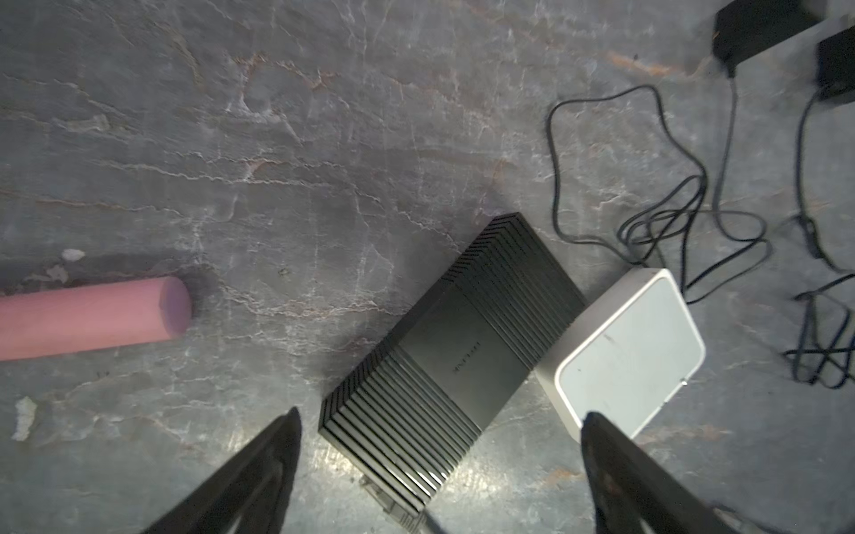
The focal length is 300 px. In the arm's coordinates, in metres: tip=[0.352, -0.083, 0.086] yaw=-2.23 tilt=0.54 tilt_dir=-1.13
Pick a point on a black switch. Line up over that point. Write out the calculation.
Black switch: pixel (453, 366)
Going straight down, the gripper lands at: (400, 375)
Error right in the picture ≈ 0.027 m
Error up in the picture ≈ 0.002 m
Picture right, in the arm's axes = (cos(yaw), sin(yaw)) = (cos(-2.23), sin(-2.23)) = (-0.612, -0.790)
Picture up, in the arm's axes = (-sin(yaw), cos(yaw)) = (0.790, -0.612)
Move = error right × picture right + error up × picture up = 0.027 × (-0.612, -0.790) + 0.002 × (0.790, -0.612) = (-0.015, -0.023) m
New position = tip + move = (0.352, -0.083) + (-0.015, -0.023) = (0.337, -0.106) m
Distance to move = √((-0.015)² + (-0.023)²) = 0.027 m
Lined up to begin with (within 0.02 m)? 0.027 ≥ 0.02, so no
